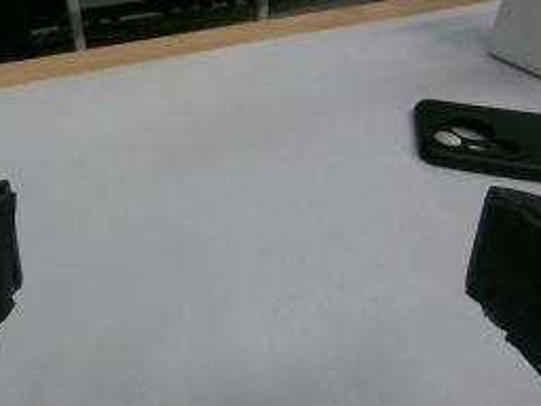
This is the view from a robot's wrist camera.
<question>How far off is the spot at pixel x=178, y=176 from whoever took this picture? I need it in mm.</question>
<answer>289</answer>
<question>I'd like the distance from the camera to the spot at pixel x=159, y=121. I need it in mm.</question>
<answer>335</answer>
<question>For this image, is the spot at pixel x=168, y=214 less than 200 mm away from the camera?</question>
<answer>Nope.</answer>
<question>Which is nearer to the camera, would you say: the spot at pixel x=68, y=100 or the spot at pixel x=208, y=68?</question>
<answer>spot at pixel x=68, y=100</answer>
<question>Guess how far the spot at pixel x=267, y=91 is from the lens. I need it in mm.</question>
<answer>381</answer>
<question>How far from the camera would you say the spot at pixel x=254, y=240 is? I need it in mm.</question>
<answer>255</answer>
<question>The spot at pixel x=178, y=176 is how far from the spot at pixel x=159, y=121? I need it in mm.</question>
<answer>68</answer>
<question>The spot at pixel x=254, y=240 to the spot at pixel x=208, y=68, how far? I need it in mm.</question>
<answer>213</answer>
